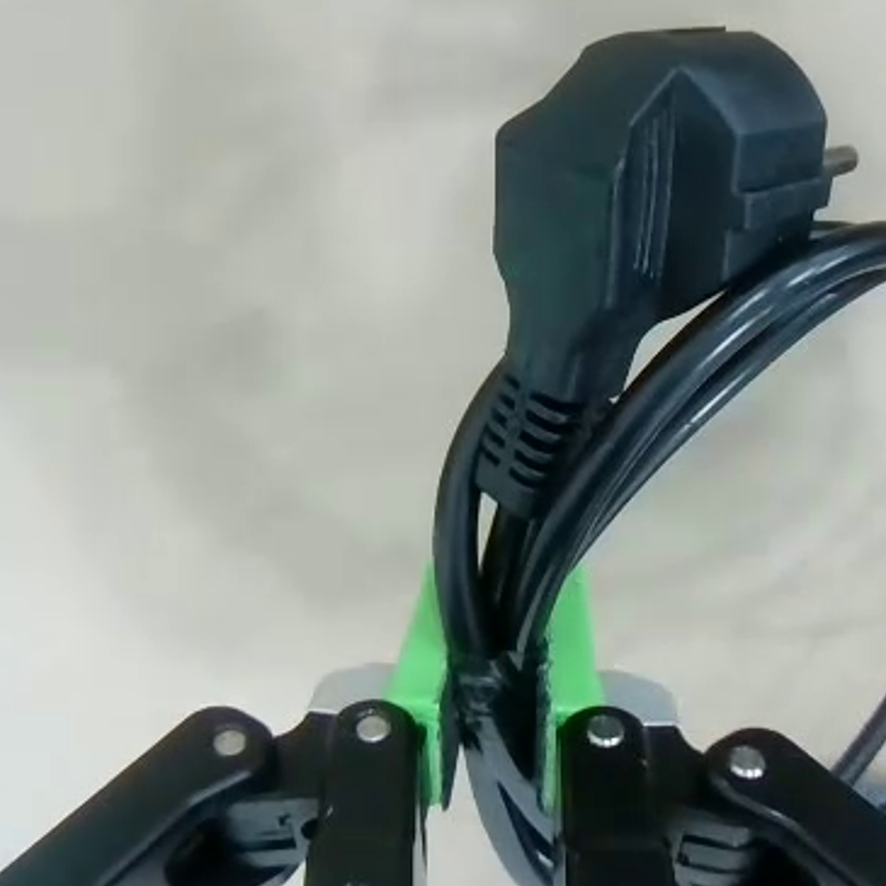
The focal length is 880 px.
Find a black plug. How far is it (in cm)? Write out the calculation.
Position in the image: (663, 168)
Edge pixels: (498, 139), (677, 314)
Apparent size = sqrt((677 - 498)^2 + (314 - 139)^2) = 250 px
Real size ≈ 2.9 cm
Depth = focal length * real size / apparent size = 880 * 2.9 / 250 = 10.2 cm
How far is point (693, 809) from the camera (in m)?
0.090
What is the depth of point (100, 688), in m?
0.253
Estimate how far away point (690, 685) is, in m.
0.267
